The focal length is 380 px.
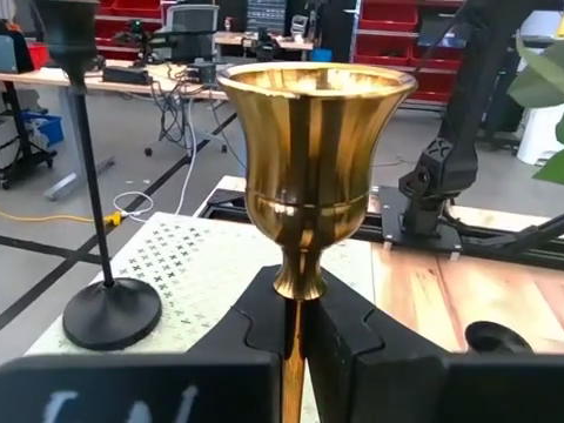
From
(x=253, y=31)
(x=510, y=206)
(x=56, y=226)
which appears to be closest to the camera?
(x=56, y=226)

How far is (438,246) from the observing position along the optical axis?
62.7 centimetres

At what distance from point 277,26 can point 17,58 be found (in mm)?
2977

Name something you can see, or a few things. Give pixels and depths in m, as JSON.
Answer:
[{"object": "gold candle stick holder", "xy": [309, 201], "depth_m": 0.075}]

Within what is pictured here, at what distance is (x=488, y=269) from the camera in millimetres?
613

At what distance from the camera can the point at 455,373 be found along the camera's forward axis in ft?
0.118

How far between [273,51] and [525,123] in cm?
260.7

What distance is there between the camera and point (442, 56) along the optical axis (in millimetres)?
3987

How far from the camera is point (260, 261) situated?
33.9 cm

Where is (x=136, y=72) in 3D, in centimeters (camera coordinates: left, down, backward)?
(75.1, -72.0, -192.5)

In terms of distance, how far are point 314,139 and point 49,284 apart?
2.054 metres

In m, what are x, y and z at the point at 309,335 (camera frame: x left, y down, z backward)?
(-0.006, 0.028, -0.087)

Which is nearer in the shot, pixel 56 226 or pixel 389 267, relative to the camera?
pixel 389 267

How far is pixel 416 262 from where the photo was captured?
2.030 ft

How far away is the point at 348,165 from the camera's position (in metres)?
0.074

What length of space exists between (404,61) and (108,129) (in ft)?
10.244

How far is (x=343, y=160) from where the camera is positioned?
2.86 inches

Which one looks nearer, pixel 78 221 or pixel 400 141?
pixel 78 221
